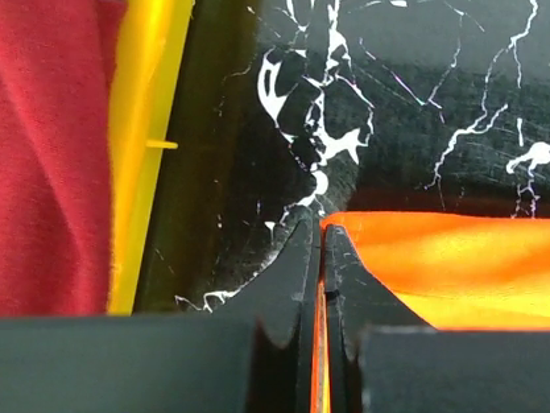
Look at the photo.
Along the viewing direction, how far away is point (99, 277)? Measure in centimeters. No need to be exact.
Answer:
around 11 cm
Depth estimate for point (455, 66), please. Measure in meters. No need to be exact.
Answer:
around 0.20 m
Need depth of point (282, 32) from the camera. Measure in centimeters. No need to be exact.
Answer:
around 22 cm
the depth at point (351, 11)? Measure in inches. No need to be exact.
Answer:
around 8 in
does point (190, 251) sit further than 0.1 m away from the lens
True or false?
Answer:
true
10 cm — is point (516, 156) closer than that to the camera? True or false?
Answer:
false
